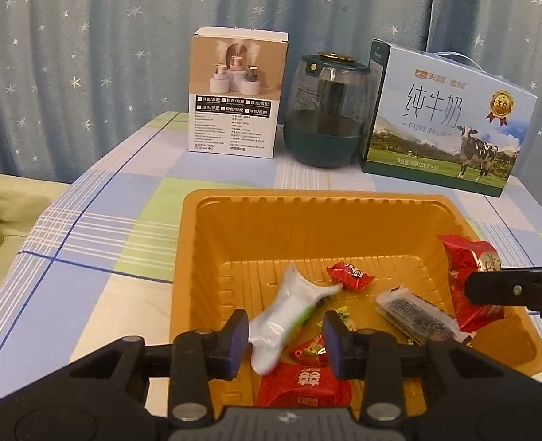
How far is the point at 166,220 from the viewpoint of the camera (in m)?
0.360

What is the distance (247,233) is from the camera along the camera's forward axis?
305 mm

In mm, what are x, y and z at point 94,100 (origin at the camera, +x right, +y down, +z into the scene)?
(-432, -296, 689)

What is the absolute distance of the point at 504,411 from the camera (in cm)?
4.7

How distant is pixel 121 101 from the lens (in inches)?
27.69

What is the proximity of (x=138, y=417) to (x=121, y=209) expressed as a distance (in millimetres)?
351

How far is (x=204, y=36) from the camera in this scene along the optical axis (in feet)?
1.309

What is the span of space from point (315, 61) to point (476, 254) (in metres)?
0.348

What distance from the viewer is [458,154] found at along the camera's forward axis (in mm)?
463

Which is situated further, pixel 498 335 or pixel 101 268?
pixel 101 268

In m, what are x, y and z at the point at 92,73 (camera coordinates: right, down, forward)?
(-0.425, -0.351, 0.647)

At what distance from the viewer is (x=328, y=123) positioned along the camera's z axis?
45.2 cm

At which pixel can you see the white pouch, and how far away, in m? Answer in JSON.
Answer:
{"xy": [285, 317], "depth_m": 0.241}

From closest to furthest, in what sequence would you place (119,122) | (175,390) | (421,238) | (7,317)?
1. (175,390)
2. (7,317)
3. (421,238)
4. (119,122)

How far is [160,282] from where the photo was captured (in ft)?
0.950

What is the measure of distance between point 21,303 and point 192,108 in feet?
1.136

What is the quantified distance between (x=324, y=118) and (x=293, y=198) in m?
0.204

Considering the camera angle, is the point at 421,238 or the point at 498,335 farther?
the point at 421,238
